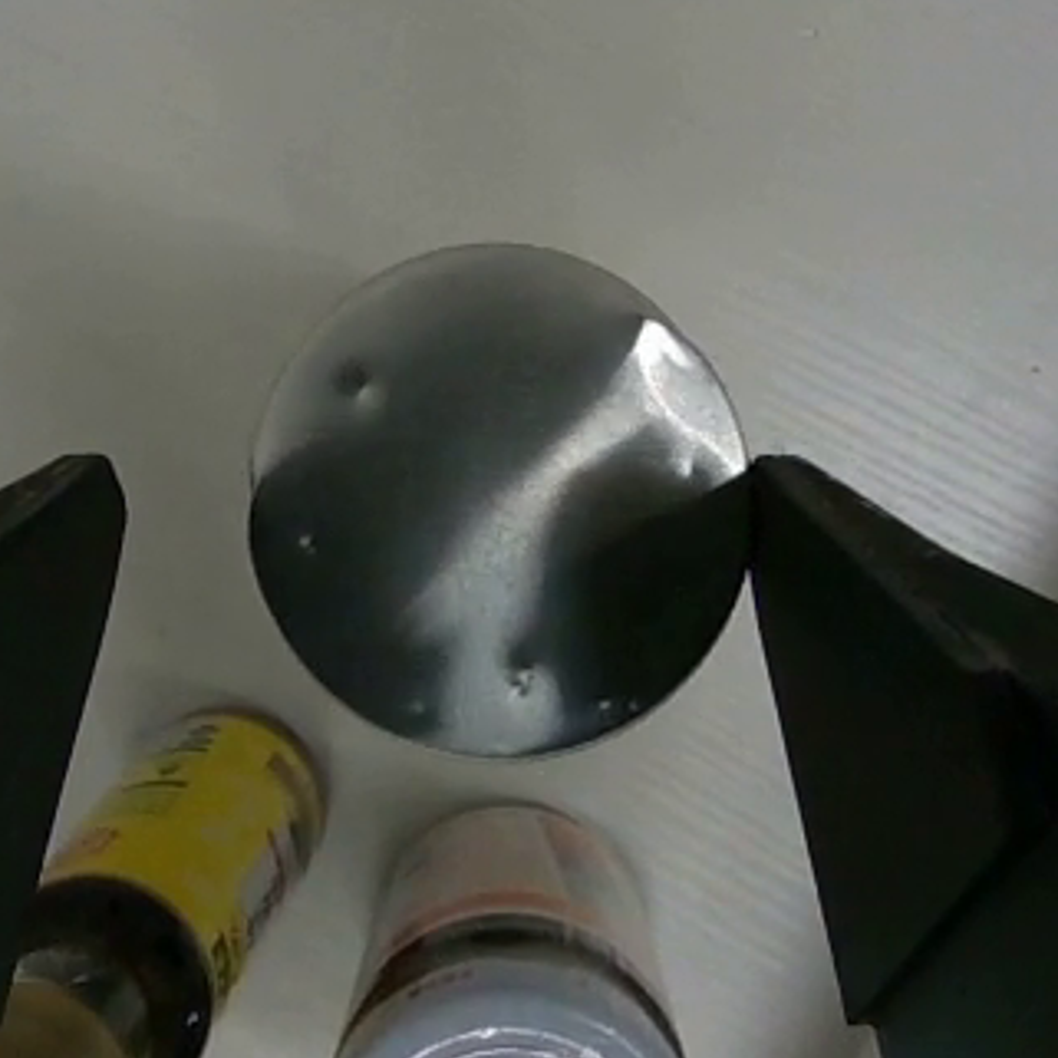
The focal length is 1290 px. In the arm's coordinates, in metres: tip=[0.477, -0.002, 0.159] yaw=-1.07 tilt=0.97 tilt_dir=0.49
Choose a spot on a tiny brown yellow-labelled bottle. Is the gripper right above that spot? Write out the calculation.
Tiny brown yellow-labelled bottle: pixel (149, 911)
Going straight down, the gripper lands at: (426, 488)
Error right in the image ~ -0.041 m
Error up in the image ~ -0.062 m
Image right, in the arm's axes = (cos(yaw), sin(yaw)) = (cos(-1.07), sin(-1.07)) = (0.480, -0.877)
Image up, in the arm's axes = (-sin(yaw), cos(yaw)) = (0.877, 0.480)
Move = error right * image right + error up * image up = -0.041 * (0.480, -0.877) + (-0.062) * (0.877, 0.480) = (-0.074, 0.006) m
Goal = tip + move = (0.477, -0.002) + (-0.074, 0.006) = (0.403, 0.004) m
Distance to move = sqrt((-0.074)**2 + 0.006**2) = 0.074 m
Lined up (within 0.02 m)? 0.074 >= 0.02, so no
